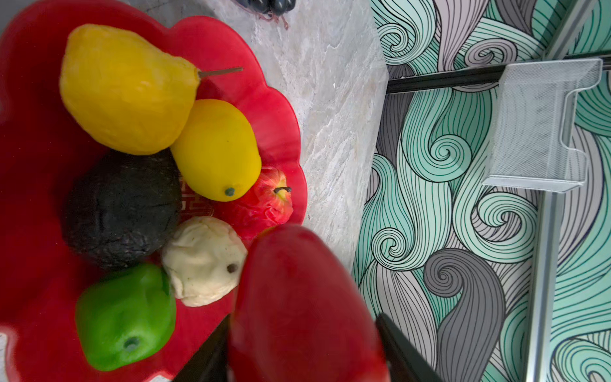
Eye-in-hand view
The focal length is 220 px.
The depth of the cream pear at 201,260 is 0.145 metres.
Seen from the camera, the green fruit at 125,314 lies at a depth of 0.114 metres.
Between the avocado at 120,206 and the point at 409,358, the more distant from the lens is the avocado at 120,206.
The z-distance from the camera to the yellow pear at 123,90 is 0.101 metres.
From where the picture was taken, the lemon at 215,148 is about 0.146 metres away.
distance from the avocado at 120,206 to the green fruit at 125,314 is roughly 0.054 metres
